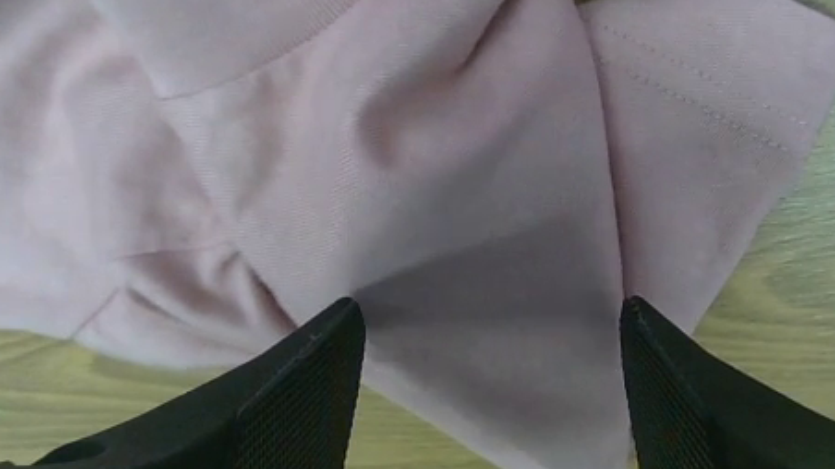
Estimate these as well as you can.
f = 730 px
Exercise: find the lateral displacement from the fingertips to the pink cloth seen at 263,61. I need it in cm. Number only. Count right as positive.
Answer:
-4.5
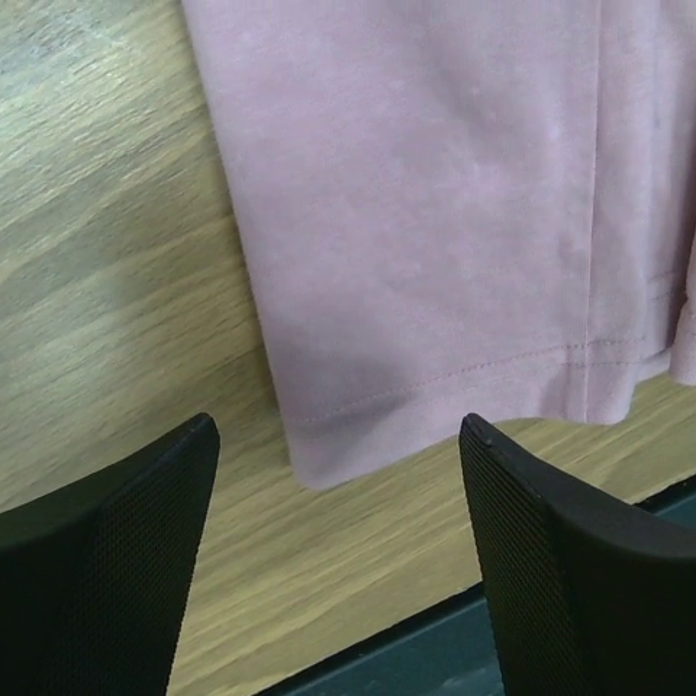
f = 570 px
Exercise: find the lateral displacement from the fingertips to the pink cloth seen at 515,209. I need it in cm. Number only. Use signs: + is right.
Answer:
5.0
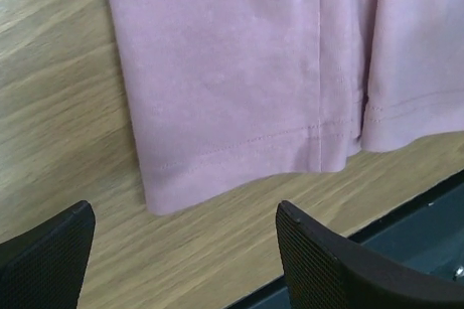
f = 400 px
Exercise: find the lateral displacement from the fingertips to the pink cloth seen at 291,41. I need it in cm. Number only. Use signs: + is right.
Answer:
5.2
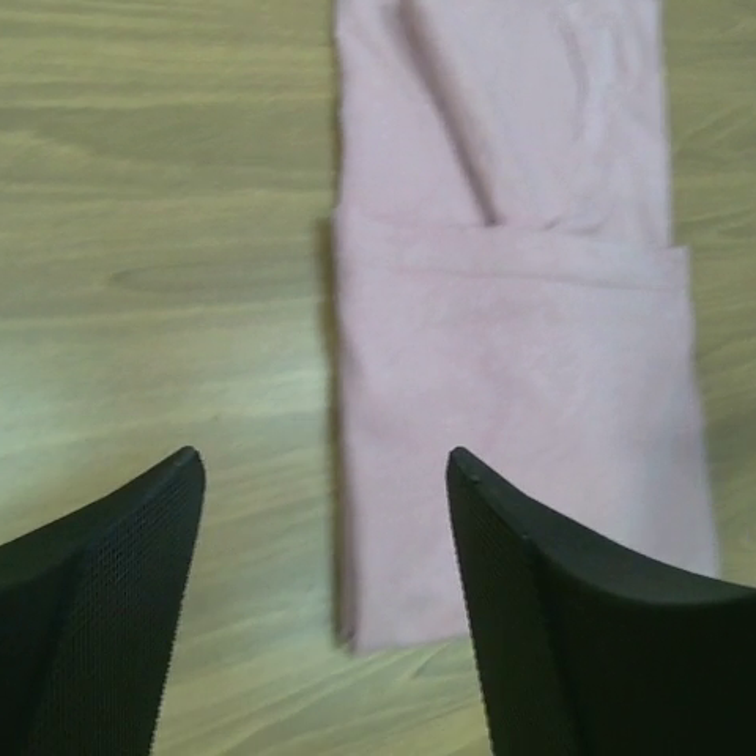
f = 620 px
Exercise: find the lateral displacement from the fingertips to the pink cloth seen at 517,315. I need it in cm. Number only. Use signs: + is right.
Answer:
10.4
